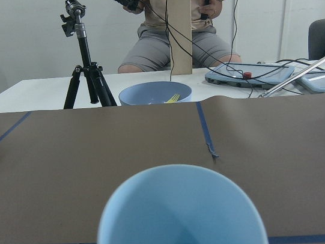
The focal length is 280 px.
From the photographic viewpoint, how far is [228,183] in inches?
8.14

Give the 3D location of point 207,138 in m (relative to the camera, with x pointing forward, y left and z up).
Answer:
(0.491, -0.079, -0.029)

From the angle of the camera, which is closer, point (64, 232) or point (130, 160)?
point (64, 232)

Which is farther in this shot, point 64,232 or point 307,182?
point 307,182

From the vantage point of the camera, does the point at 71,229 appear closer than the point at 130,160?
Yes

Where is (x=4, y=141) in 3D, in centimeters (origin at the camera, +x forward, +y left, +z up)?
(53.3, 30.4, -3.8)

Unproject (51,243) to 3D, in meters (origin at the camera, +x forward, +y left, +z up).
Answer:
(0.305, 0.122, -0.133)

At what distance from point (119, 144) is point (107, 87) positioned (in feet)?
0.997

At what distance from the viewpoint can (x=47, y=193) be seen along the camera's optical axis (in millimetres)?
382

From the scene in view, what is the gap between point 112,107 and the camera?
65.5 centimetres

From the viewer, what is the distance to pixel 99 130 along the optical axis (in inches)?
21.57

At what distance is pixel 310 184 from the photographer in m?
0.364

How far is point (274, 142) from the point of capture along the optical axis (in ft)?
1.522

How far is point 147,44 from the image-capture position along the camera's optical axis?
1.492m

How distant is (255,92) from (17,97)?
0.901 meters

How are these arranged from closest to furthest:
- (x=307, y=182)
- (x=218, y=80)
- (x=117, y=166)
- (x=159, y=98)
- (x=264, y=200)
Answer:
(x=264, y=200) < (x=307, y=182) < (x=117, y=166) < (x=159, y=98) < (x=218, y=80)

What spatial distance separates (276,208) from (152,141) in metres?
0.233

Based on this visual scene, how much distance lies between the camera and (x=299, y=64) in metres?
1.194

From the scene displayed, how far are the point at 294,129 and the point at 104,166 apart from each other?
33.6cm

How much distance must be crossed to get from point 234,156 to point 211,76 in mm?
695

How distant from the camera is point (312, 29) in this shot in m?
1.670

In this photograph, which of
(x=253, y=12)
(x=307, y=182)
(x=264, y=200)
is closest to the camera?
(x=264, y=200)

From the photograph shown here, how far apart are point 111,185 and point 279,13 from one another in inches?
98.03
